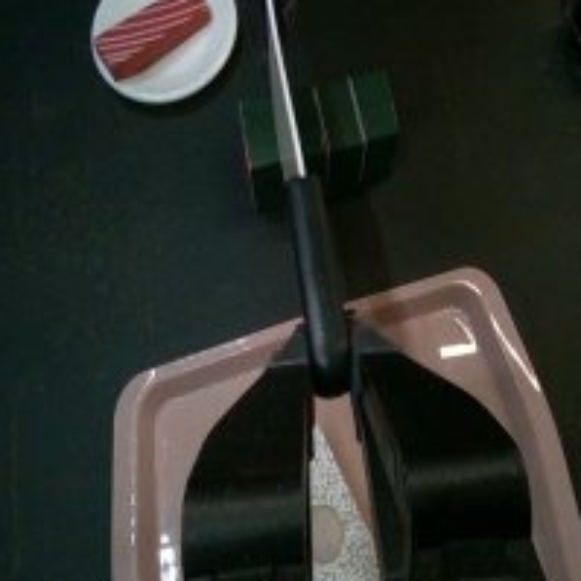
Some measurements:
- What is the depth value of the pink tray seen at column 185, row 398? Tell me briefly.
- The camera is 25.0 cm from the pink tray seen at column 185, row 398.
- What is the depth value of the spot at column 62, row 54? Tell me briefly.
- The camera is 32.5 cm from the spot at column 62, row 54.
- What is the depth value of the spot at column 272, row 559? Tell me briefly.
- The camera is 7.1 cm from the spot at column 272, row 559.
